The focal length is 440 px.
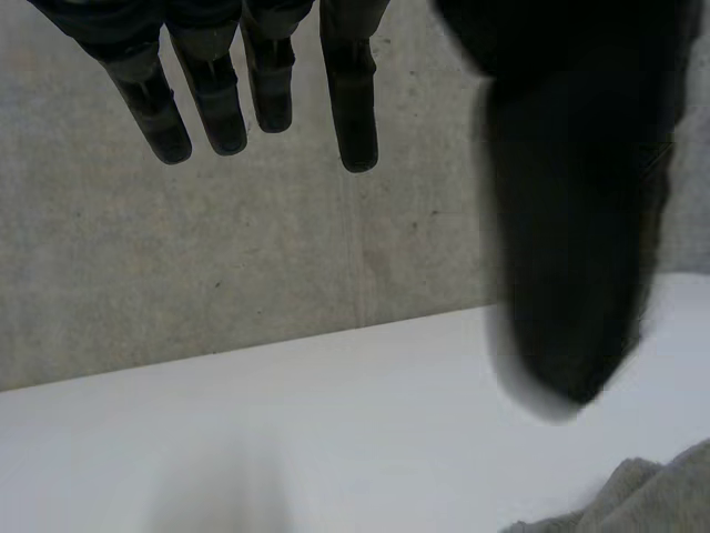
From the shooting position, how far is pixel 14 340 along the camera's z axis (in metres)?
0.567

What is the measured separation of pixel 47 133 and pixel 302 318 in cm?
41.0

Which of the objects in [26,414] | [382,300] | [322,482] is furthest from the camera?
[382,300]

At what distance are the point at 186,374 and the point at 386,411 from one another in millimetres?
282

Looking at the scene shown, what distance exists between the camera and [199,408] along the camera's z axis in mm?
482

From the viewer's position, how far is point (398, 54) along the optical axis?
64.0cm

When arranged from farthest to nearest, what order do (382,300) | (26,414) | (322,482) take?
(382,300) → (26,414) → (322,482)

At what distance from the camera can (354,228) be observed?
664 mm

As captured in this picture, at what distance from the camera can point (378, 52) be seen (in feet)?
2.073

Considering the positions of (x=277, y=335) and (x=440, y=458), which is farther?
(x=277, y=335)

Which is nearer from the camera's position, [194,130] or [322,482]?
[322,482]

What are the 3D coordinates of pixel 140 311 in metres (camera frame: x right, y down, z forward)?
(-0.299, 0.057, 0.601)

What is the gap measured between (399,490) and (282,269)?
37.6 centimetres

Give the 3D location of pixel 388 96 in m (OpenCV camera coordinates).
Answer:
(0.049, -0.259, 0.646)

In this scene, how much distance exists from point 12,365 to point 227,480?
1.337 ft

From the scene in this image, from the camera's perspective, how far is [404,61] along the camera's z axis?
644mm

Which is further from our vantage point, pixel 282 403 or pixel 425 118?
pixel 425 118

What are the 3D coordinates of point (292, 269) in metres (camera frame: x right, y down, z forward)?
(-0.095, -0.001, 0.649)

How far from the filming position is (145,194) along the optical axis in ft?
1.906

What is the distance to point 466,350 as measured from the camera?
57.8cm

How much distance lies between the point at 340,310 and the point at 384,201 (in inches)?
7.15

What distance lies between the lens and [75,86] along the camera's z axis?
1.773 feet

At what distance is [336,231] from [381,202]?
0.082 meters
